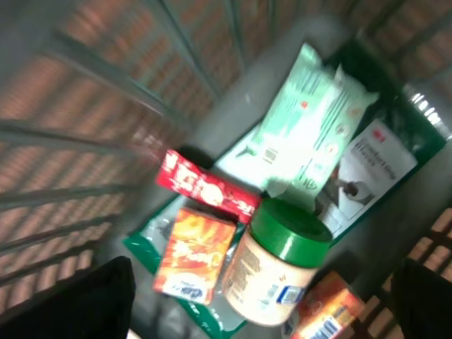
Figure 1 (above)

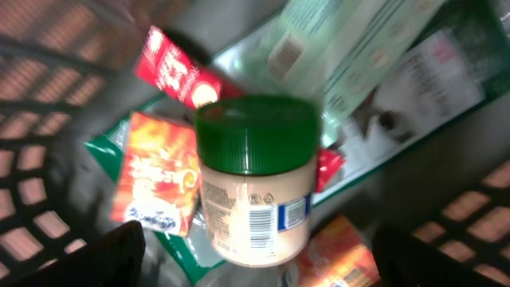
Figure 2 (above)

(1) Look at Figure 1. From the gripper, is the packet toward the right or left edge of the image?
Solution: Right.
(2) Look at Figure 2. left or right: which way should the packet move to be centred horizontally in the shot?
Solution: Right.
